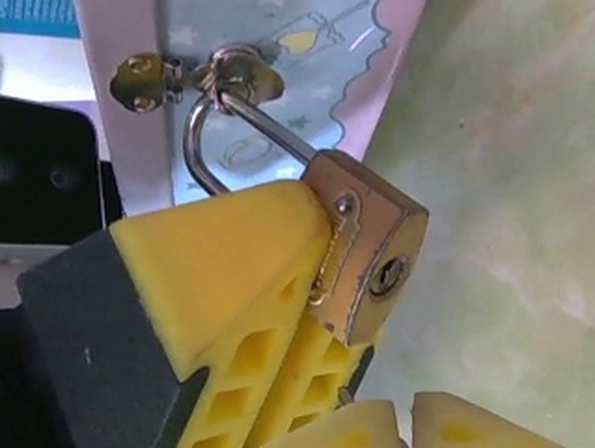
| closer: the clasp at (x=237, y=71) or the little keyhole at (x=383, y=279) | The little keyhole |
| farther object (point (x=73, y=133) | point (x=230, y=361)) | Point (x=73, y=133) |
| point (x=170, y=86) camera range | 16.5 cm |
| camera-nearest of point (x=68, y=84) and point (x=582, y=290) | Point (x=582, y=290) |
| point (x=594, y=6) distance from lens | 15.0 cm |
| point (x=25, y=320) depth value | 17.1 cm |
| point-to-point distance the clasp at (x=237, y=71)–the little keyhole at (x=383, y=279) | 5.8 cm |
